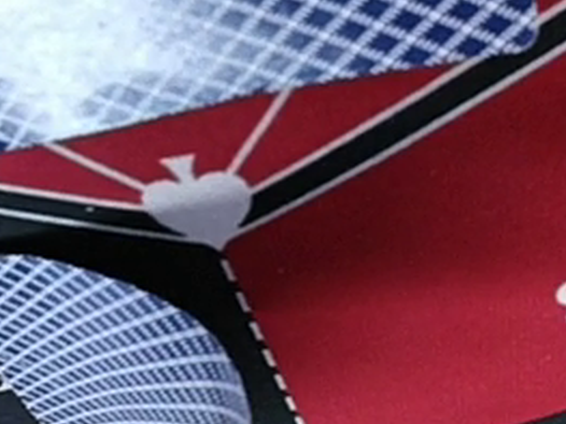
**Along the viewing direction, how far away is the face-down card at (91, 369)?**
Approx. 0.120 m

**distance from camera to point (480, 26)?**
Approx. 0.075 m

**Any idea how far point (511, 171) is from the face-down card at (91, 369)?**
Approx. 0.074 m

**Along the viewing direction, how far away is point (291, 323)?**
Approx. 0.119 m

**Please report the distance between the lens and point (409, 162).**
Approx. 0.095 m

